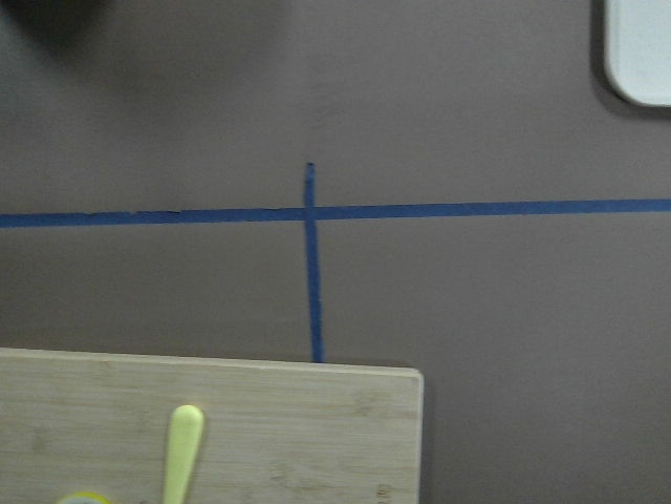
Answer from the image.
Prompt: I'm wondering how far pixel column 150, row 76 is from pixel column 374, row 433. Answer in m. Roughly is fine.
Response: 0.32 m

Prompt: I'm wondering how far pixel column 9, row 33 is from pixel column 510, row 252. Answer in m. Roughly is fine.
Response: 0.41 m

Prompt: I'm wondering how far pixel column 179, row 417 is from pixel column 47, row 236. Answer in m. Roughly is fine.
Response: 0.17 m

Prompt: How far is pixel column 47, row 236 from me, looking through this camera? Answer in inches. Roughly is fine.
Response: 14 in

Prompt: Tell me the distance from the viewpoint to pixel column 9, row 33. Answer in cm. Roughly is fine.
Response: 36 cm

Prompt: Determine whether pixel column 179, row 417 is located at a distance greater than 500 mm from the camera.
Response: No

